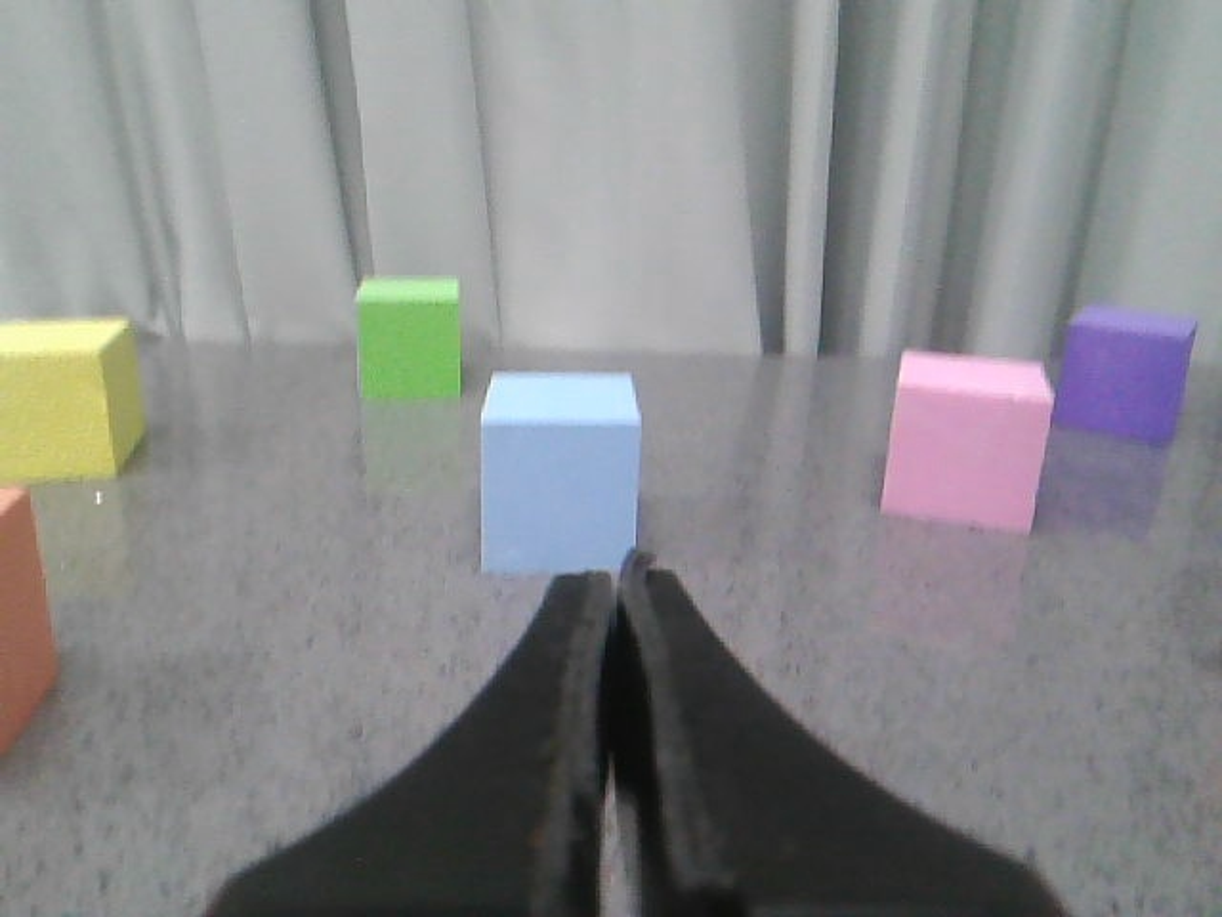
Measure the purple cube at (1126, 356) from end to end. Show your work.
Physical span ≈ 7.2 cm
Opposite edges: (1113, 431), (1135, 311)
Span in the image = √((1135 - 1113)² + (431 - 311)²) = 122 px
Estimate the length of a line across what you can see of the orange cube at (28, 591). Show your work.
Physical span ≈ 6.5 cm
Opposite edges: (28, 499), (28, 723)
Span in the image = 723 - 499 = 224 px
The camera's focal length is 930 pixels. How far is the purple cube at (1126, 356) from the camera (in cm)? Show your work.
Distance from the camera = focal length × physical span / span in the image = 930 × 7.2 / 122 = 54.9 cm
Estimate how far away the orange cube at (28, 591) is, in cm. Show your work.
Distance from the camera = focal length × physical span / span in the image = 930 × 6.5 / 224 = 27.0 cm
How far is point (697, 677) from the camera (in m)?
0.090
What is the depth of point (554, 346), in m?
0.711
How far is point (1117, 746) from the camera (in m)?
0.274
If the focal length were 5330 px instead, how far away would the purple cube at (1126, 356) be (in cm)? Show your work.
Distance from the camera = focal length × physical span / span in the image = 5330 × 7.2 / 122 = 314.6 cm
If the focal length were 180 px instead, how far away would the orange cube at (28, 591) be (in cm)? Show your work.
Distance from the camera = focal length × physical span / span in the image = 180 × 6.5 / 224 = 5.2 cm
